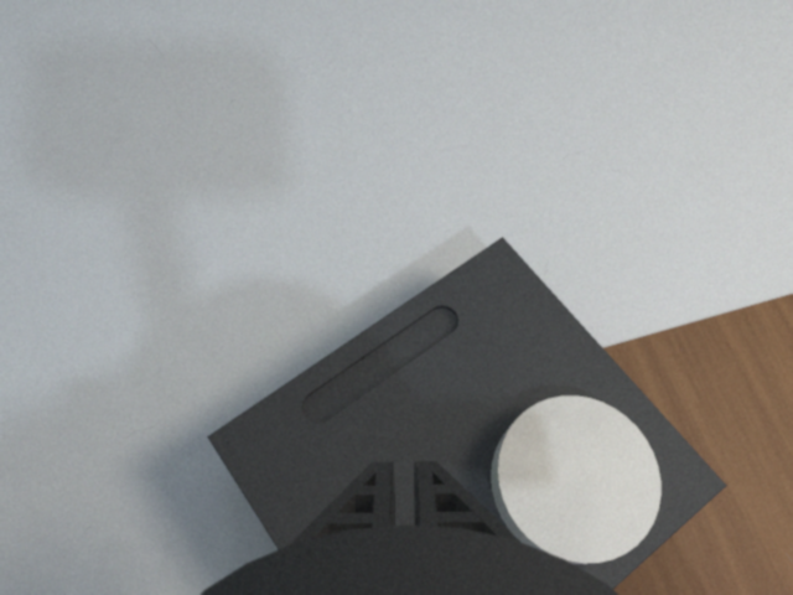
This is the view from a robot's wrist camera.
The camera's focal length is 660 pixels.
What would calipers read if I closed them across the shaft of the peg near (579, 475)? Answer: 2 inches
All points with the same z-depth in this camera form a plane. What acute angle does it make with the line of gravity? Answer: 67 degrees
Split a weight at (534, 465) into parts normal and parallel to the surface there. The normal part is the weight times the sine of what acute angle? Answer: 90 degrees
